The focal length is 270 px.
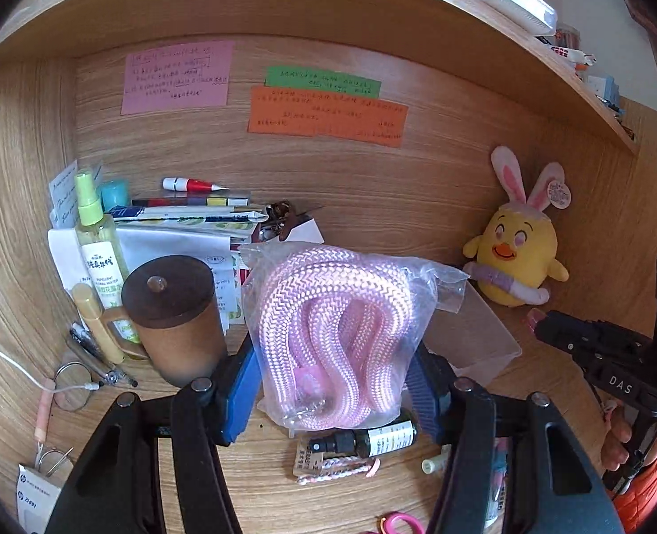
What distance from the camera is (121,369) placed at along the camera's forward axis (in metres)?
0.23

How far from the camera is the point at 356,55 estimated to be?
0.27 m

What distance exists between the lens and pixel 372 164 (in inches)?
14.36

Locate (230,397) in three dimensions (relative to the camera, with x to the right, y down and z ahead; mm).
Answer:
(-30, 40, 72)

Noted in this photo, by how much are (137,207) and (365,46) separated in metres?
0.33

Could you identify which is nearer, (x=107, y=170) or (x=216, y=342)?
(x=216, y=342)

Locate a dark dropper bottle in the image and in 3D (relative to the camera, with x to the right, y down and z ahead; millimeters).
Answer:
[369, 437], at (34, 144, 196)

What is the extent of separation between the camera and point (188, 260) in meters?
0.24

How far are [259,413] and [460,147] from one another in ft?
1.50

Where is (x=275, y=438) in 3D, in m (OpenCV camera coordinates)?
(-0.051, 0.162, 0.219)

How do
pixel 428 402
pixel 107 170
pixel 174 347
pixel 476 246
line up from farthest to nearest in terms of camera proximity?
pixel 476 246 → pixel 107 170 → pixel 174 347 → pixel 428 402

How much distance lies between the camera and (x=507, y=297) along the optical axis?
37.9cm

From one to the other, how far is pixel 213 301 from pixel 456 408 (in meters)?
0.20

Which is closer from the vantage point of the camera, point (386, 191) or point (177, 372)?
point (177, 372)

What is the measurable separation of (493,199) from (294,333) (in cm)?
49.4

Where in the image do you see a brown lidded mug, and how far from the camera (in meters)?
(173, 322), 0.184 meters

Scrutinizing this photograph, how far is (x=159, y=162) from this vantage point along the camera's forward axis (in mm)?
292

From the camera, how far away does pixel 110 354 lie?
0.23 meters

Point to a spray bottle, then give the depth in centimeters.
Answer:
(99, 259), 17.5 centimeters

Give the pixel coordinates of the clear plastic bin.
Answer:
[472,335]

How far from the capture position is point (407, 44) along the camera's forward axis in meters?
0.24
